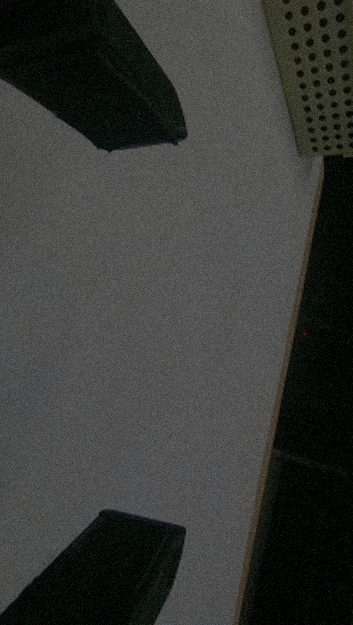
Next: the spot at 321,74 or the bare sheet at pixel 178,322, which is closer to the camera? The bare sheet at pixel 178,322
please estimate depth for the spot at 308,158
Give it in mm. Around 532mm
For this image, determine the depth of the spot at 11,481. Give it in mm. Around 160mm
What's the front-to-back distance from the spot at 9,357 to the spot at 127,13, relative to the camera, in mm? Around 40mm
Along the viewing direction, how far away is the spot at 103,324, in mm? Around 199mm
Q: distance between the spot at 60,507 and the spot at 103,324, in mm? Around 92mm
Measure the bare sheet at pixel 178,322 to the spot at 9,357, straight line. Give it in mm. Around 128mm
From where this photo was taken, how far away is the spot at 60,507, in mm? Around 184mm
